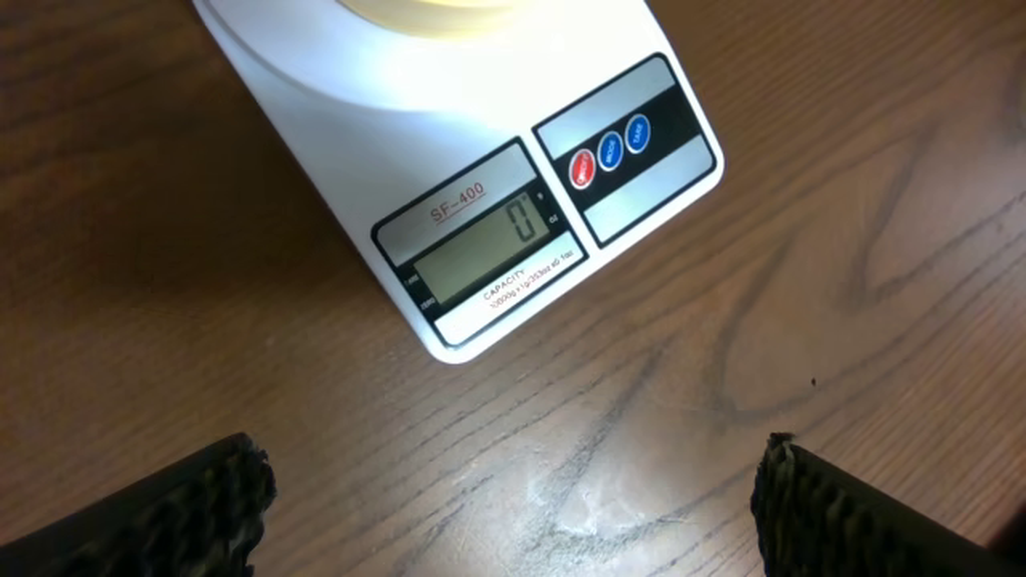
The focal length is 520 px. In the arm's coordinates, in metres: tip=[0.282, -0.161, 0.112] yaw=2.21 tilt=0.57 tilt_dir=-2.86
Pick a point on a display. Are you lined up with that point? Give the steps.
Display: pixel (480, 249)
Going straight down, the gripper lands at: (449, 393)
Error right in the image: about 0.009 m
Error up in the image: about 0.056 m
Image right, in the arm's axes = (cos(yaw), sin(yaw)) = (cos(2.21), sin(2.21)) = (-0.597, 0.803)
Image up, in the arm's axes = (-sin(yaw), cos(yaw)) = (-0.803, -0.597)
Move = error right * image right + error up * image up = 0.009 * (-0.597, 0.803) + 0.056 * (-0.803, -0.597) = (-0.050, -0.026) m
New position = tip + move = (0.282, -0.161) + (-0.050, -0.026) = (0.232, -0.187) m
Distance to move = sqrt((-0.050)^2 + (-0.026)^2) = 0.056 m
Lined up (within 0.02 m)? 0.056 >= 0.02, so no
